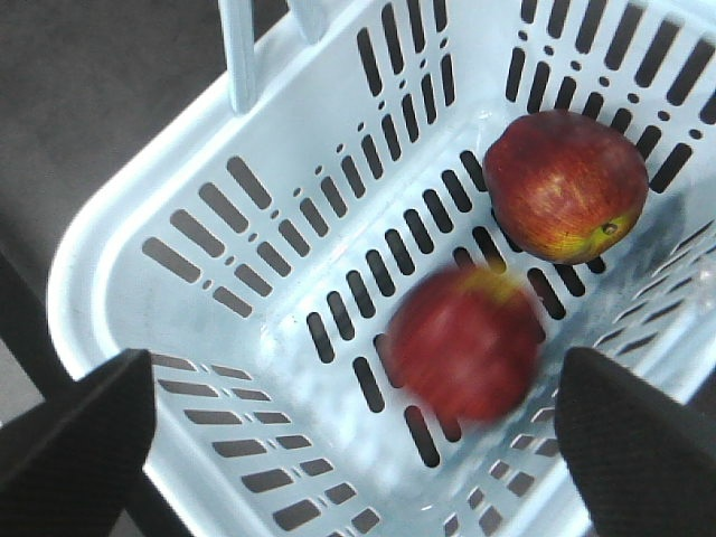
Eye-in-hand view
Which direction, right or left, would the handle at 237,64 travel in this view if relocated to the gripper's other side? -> right
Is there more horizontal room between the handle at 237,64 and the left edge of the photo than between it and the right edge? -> no
